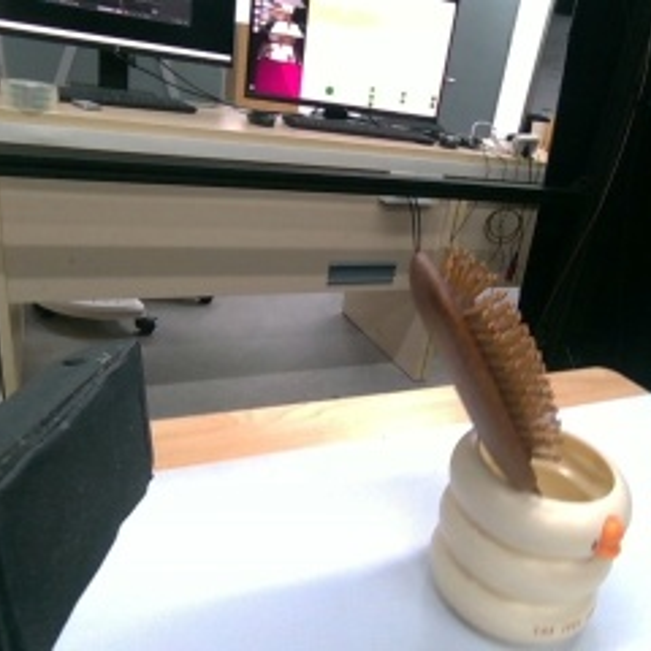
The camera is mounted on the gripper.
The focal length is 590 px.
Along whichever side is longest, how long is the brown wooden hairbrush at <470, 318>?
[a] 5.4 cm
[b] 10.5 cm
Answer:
[b]
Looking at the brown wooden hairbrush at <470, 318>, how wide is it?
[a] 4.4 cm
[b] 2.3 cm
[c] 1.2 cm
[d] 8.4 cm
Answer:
[a]
